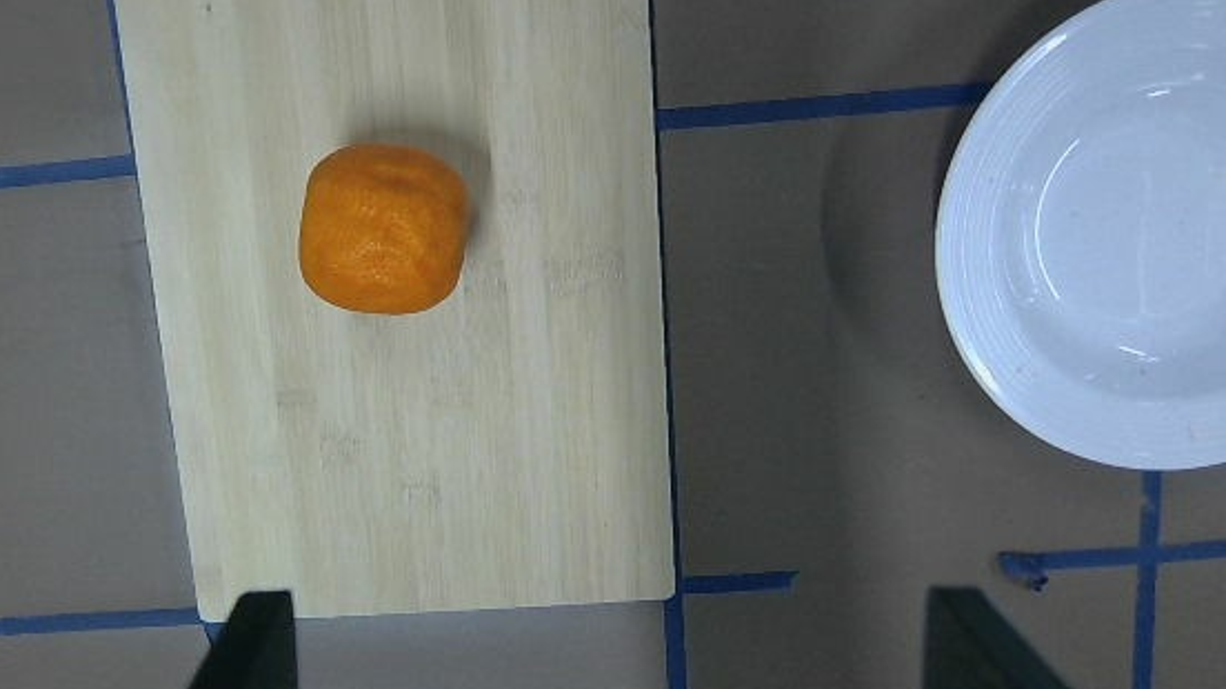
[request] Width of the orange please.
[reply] 0.07m wide.
